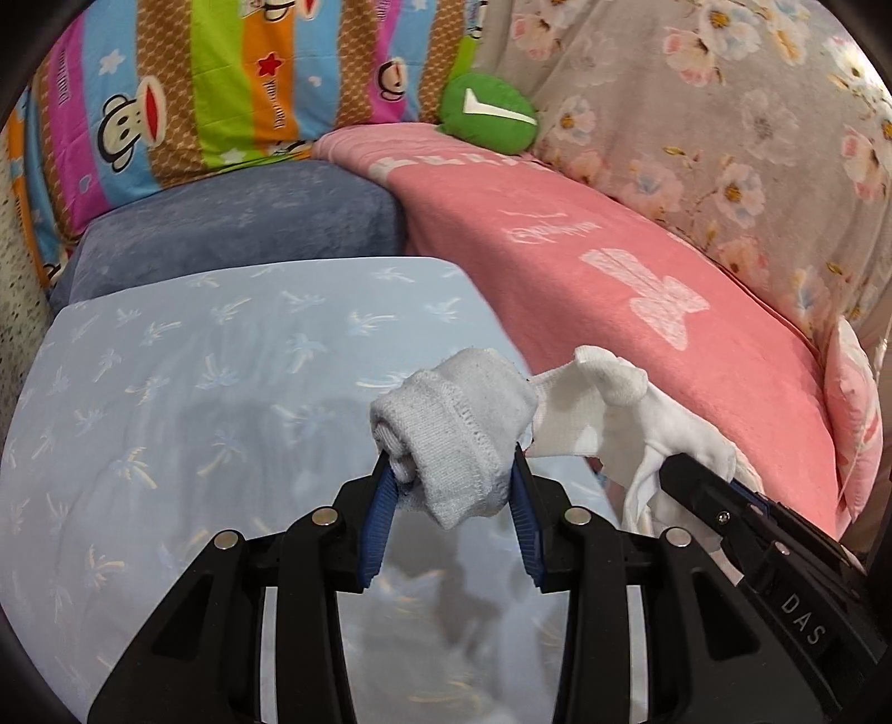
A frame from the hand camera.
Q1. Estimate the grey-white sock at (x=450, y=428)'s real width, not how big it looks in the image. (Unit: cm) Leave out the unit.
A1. 5.0

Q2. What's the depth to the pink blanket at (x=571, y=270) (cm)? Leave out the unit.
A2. 45.3

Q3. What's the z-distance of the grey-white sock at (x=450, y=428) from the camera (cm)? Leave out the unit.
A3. 9.7

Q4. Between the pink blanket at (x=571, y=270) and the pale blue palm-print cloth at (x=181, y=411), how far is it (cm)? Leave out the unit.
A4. 49.5

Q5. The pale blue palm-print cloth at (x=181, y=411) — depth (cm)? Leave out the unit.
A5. 22.9

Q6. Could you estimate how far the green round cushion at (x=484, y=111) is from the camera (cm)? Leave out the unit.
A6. 91.3

